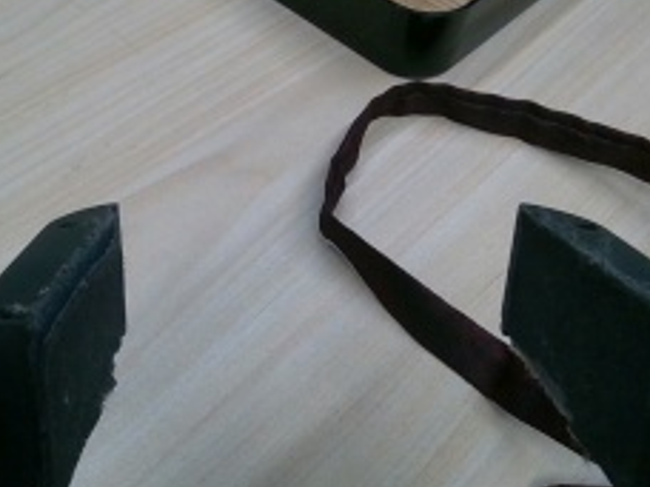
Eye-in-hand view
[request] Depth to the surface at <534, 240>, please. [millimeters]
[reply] Around 97mm.
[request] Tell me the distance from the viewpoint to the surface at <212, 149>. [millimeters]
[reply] Approximately 210mm.
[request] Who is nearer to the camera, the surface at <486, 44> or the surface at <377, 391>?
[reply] The surface at <377, 391>, it seems.
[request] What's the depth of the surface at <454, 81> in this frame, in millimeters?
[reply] Roughly 234mm from the viewpoint.
